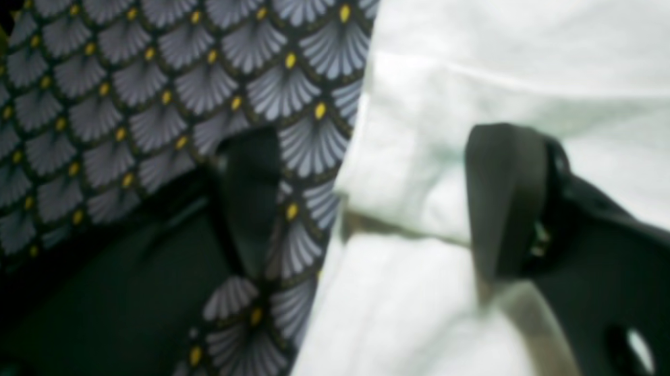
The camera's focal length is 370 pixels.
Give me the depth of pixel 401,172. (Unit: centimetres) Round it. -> about 11 centimetres
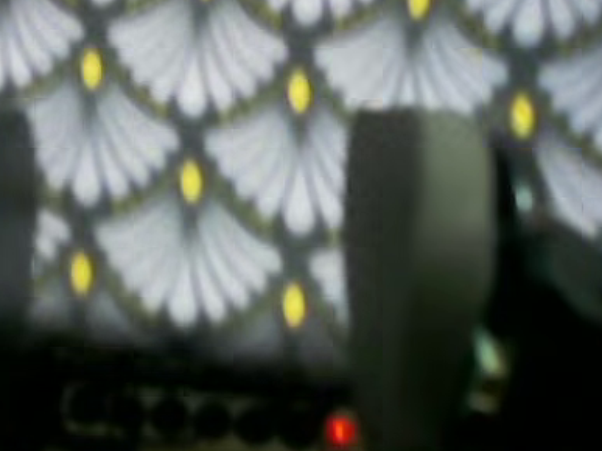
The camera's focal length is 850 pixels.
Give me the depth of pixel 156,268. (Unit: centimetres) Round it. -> about 15 centimetres
